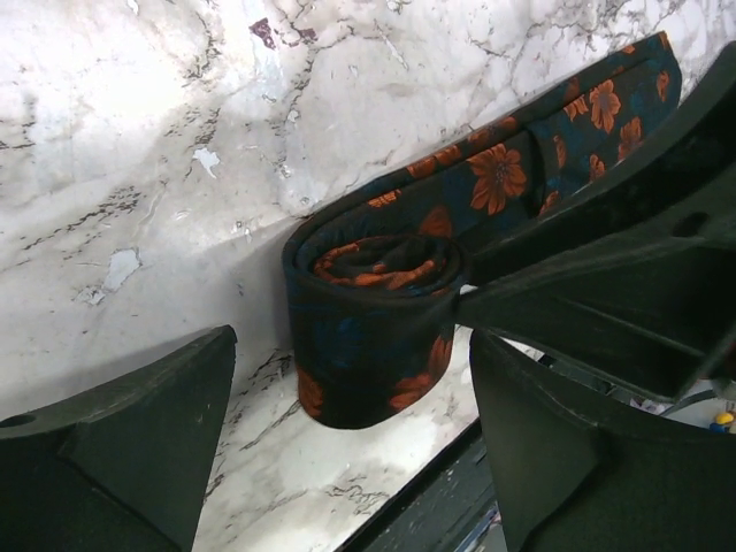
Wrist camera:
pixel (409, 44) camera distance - 18.6cm.
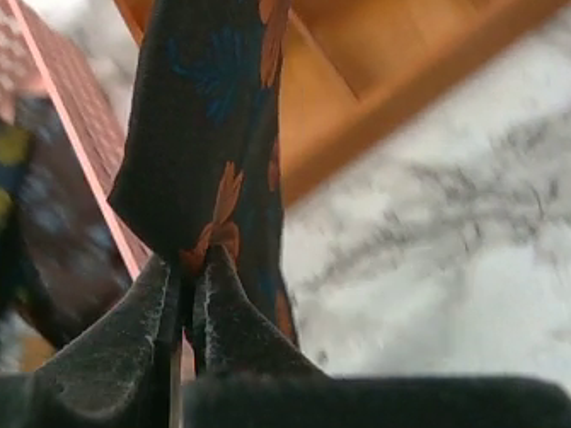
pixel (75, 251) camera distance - 42.7cm.
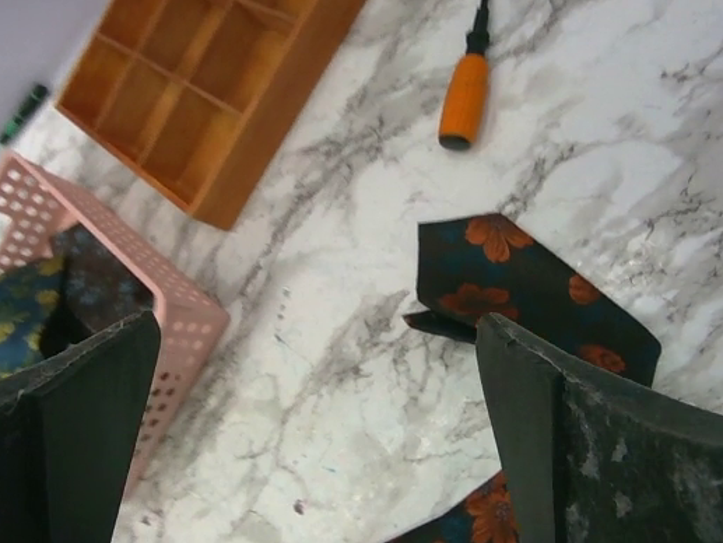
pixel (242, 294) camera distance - 44.7cm.
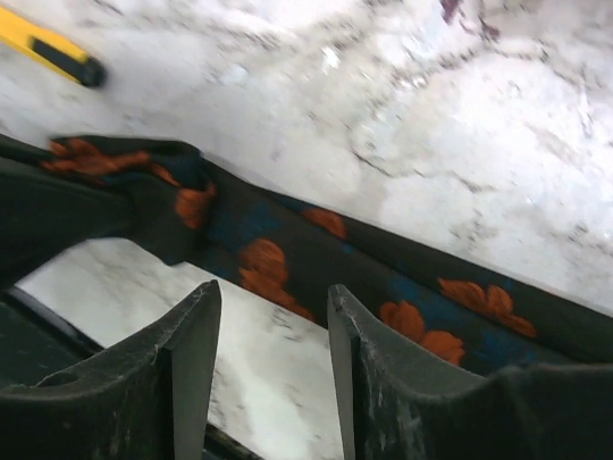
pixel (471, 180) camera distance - 16.8cm.
